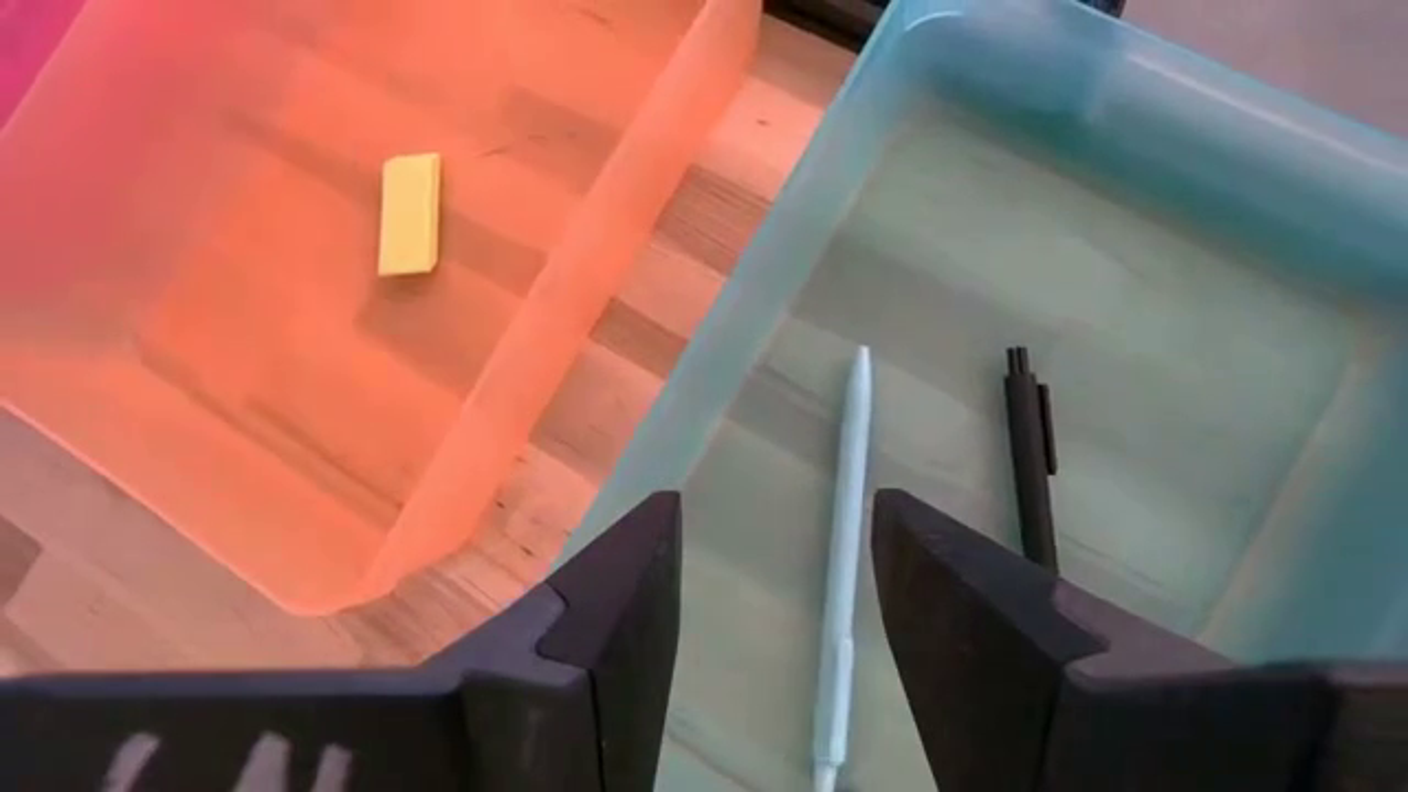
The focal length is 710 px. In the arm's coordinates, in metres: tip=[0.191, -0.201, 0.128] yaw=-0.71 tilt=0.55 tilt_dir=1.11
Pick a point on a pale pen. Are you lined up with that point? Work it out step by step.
Pale pen: pixel (843, 548)
Going straight down, the gripper lands at: (810, 521)
Gap right in the picture ≈ 0.011 m
Gap up in the picture ≈ -0.009 m
Picture right, in the arm's axes = (cos(yaw), sin(yaw)) = (cos(-0.71), sin(-0.71)) = (0.758, -0.652)
Picture up, in the arm's axes = (-sin(yaw), cos(yaw)) = (0.652, 0.758)
Move = gap right · picture right + gap up · picture up = 0.011 · (0.758, -0.652) + (-0.009) · (0.652, 0.758) = (0.002, -0.014) m
Target = tip + move = (0.191, -0.201) + (0.002, -0.014) = (0.193, -0.215) m
Length of the move = √(0.002² + (-0.014)²) = 0.014 m
Lined up (within 0.02 m)? 0.014 < 0.02, so yes
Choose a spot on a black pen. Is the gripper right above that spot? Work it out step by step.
Black pen: pixel (1026, 449)
Going straight down, the gripper lands at: (810, 521)
Gap right in the picture ≈ 0.071 m
Gap up in the picture ≈ 0.024 m
Picture right, in the arm's axes = (cos(yaw), sin(yaw)) = (cos(-0.71), sin(-0.71)) = (0.758, -0.652)
Picture up, in the arm's axes = (-sin(yaw), cos(yaw)) = (0.652, 0.758)
Move = gap right · picture right + gap up · picture up = 0.071 · (0.758, -0.652) + 0.024 · (0.652, 0.758) = (0.069, -0.028) m
Target = tip + move = (0.191, -0.201) + (0.069, -0.028) = (0.260, -0.229) m
Length of the move = √(0.069² + (-0.028)²) = 0.074 m
Lined up (within 0.02 m)? 0.074 ≥ 0.02, so no
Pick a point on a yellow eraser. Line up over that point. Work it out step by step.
Yellow eraser: pixel (412, 214)
Going straight down, the gripper lands at: (810, 521)
Gap right in the picture ≈ -0.147 m
Gap up in the picture ≈ 0.113 m
Picture right, in the arm's axes = (cos(yaw), sin(yaw)) = (cos(-0.71), sin(-0.71)) = (0.758, -0.652)
Picture up, in the arm's axes = (-sin(yaw), cos(yaw)) = (0.652, 0.758)
Move = gap right · picture right + gap up · picture up = -0.147 · (0.758, -0.652) + 0.113 · (0.652, 0.758) = (-0.038, 0.181) m
Target = tip + move = (0.191, -0.201) + (-0.038, 0.181) = (0.153, -0.020) m
Length of the move = √((-0.038)² + 0.181²) = 0.185 m
Lined up before moving (within 0.02 m)? 0.185 ≥ 0.02, so no
